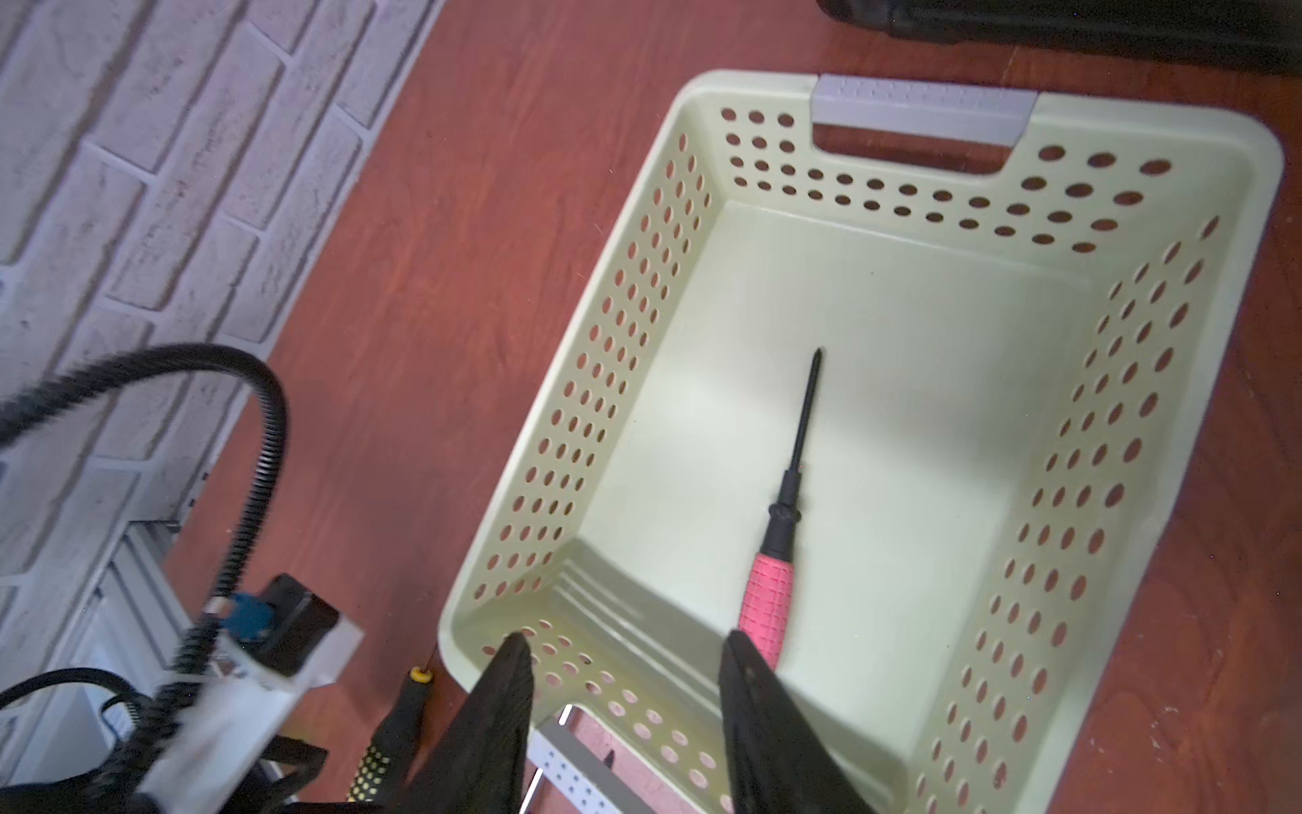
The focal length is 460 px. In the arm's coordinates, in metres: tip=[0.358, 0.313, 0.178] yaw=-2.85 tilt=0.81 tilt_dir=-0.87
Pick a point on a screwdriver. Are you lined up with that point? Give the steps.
Screwdriver: pixel (766, 603)
Going straight down, the gripper lands at: (748, 590)
Gap right in the picture ≈ 0.009 m
Gap up in the picture ≈ -0.005 m
Picture right, in the arm's axes = (cos(yaw), sin(yaw)) = (cos(-2.85), sin(-2.85)) = (-0.958, -0.287)
Picture up, in the arm's axes = (-sin(yaw), cos(yaw)) = (0.287, -0.958)
Move = gap right · picture right + gap up · picture up = 0.009 · (-0.958, -0.287) + (-0.005) · (0.287, -0.958) = (-0.010, 0.002) m
New position = tip + move = (0.358, 0.313) + (-0.010, 0.002) = (0.348, 0.315) m
Length of the move = √((-0.010)² + 0.002²) = 0.010 m
Lined up (within 0.02 m)? 0.010 < 0.02, so yes
